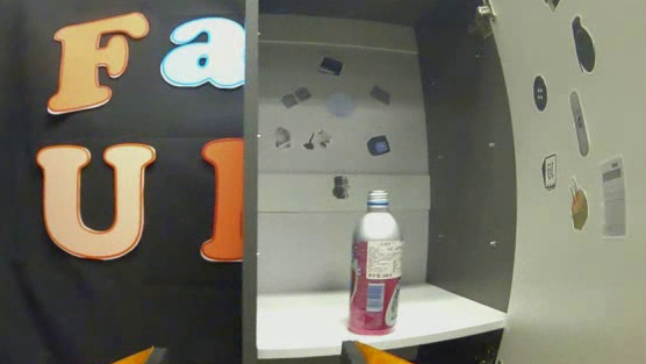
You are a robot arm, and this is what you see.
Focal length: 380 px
[request] Pixel (134,264): more than 14 inches from the lens or not?
[reply] Yes.
[request] Pixel (347,72): more than 50 inches from the lens or not?
[reply] No.
[request] Pixel (282,315): more than 30 inches from the lens or not?
[reply] No.
[request] Pixel (401,288): more than 10 inches from the lens or not?
[reply] Yes.
